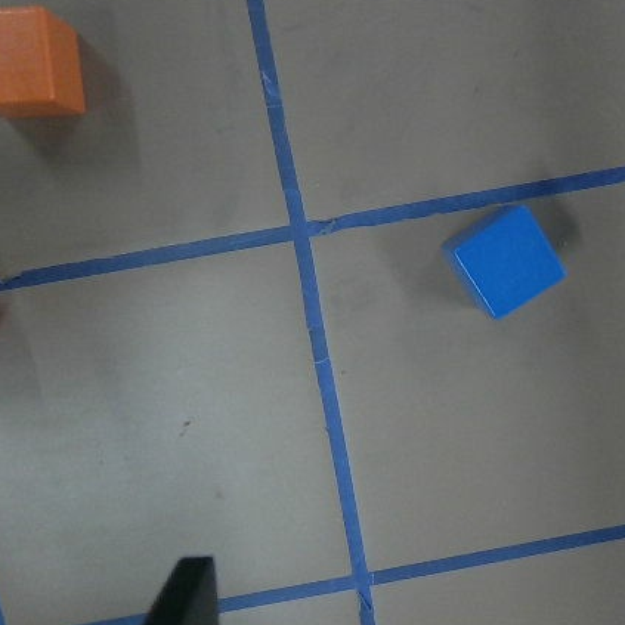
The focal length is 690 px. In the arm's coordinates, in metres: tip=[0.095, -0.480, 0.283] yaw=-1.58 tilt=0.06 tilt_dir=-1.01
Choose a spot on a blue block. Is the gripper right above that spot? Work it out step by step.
Blue block: pixel (503, 257)
Spot straight below the gripper: (368, 374)
Gap right in the image ~ 0.076 m
Gap up in the image ~ 0.073 m
Image right, in the arm's axes = (cos(yaw), sin(yaw)) = (cos(-1.58), sin(-1.58)) = (-0.009, -1.000)
Image up, in the arm's axes = (-sin(yaw), cos(yaw)) = (1.000, -0.009)
Move = gap right * image right + gap up * image up = 0.076 * (-0.009, -1.000) + 0.073 * (1.000, -0.009) = (0.072, -0.077) m
New position = tip + move = (0.095, -0.480) + (0.072, -0.077) = (0.167, -0.557) m
Length of the move = sqrt(0.072**2 + (-0.077)**2) = 0.105 m
Lined up (within 0.02 m)? 0.105 >= 0.02, so no
